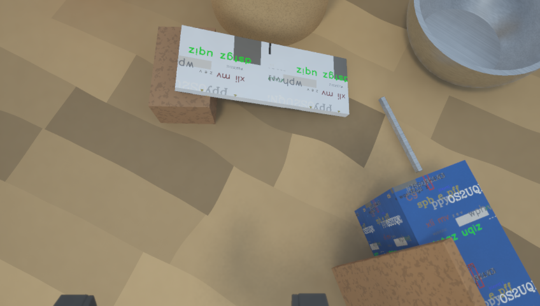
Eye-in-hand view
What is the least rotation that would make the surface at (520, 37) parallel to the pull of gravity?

32°

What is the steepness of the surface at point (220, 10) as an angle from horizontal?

88°

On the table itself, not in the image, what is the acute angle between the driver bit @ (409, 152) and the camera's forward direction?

23°

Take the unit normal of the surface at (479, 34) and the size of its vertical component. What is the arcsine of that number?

90°

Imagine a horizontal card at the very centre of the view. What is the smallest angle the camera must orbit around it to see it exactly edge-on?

73°

